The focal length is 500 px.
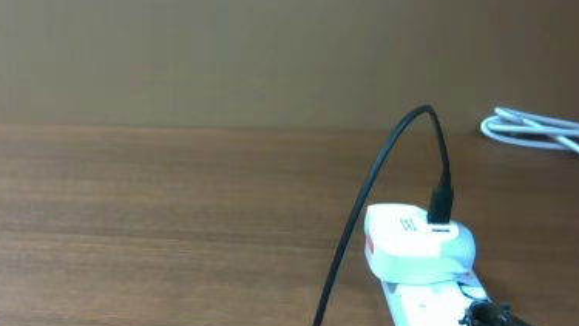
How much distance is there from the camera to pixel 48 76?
0.59 metres

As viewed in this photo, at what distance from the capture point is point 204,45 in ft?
1.94

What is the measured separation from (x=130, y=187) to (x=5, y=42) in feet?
0.85

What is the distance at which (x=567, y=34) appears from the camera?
2.076 feet

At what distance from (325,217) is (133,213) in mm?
177

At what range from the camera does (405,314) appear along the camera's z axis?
1.111 feet

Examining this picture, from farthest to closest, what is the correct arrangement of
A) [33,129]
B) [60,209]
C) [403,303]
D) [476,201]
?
[33,129] > [476,201] > [60,209] > [403,303]

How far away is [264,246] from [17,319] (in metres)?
0.20

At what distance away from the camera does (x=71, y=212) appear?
444mm

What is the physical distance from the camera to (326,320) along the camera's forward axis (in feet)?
1.17

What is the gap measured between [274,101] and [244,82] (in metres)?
0.04

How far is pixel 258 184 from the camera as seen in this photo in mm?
517

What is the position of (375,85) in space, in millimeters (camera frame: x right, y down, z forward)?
(105, -97, 639)

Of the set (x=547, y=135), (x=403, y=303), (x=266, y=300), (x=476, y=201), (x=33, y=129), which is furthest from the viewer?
(x=547, y=135)

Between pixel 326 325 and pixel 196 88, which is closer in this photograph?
pixel 326 325

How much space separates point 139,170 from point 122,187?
4.0cm

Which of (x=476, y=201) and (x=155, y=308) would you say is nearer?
(x=155, y=308)

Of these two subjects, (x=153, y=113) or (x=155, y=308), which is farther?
(x=153, y=113)

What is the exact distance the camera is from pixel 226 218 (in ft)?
1.50

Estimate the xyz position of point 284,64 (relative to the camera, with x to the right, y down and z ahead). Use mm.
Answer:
(-7, -121, 612)

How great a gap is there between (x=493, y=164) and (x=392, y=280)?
0.30 m

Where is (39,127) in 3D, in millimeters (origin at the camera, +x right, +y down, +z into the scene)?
(-320, -45, 605)

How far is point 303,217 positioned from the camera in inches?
18.51
